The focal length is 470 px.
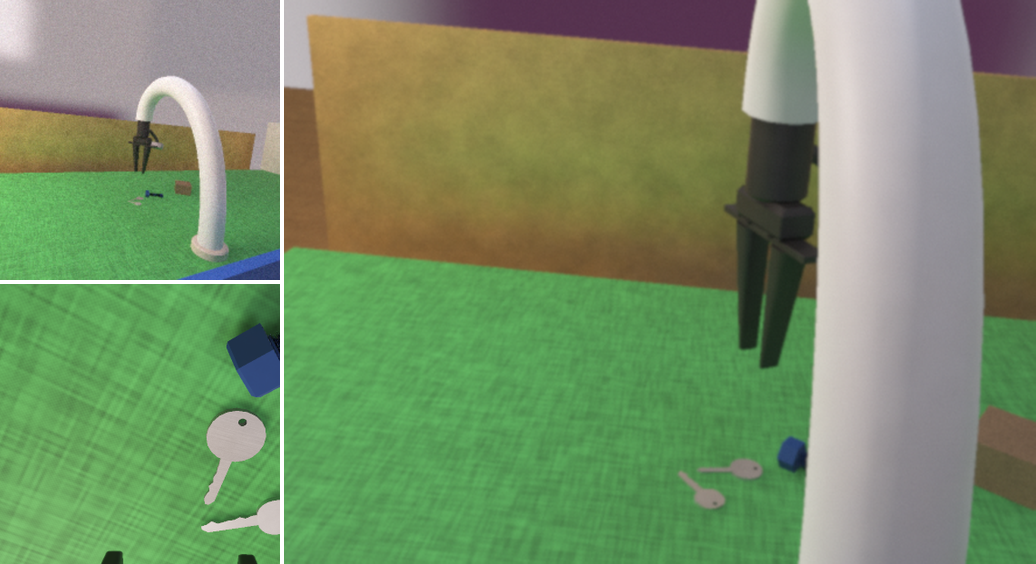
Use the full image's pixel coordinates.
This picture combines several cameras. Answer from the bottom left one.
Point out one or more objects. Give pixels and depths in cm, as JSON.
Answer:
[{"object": "key", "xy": [232, 443], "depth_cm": 21.7}]

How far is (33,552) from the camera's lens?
265mm

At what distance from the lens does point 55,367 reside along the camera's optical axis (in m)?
0.21

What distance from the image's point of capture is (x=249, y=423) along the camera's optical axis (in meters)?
0.21

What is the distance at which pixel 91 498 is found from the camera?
0.798 feet

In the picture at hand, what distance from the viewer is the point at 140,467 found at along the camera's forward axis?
23.1 cm

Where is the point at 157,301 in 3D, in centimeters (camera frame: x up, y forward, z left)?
(4.9, 19.0, -0.7)

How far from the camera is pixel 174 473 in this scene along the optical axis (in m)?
0.23

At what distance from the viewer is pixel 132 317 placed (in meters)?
0.19

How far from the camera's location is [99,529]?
0.25 m
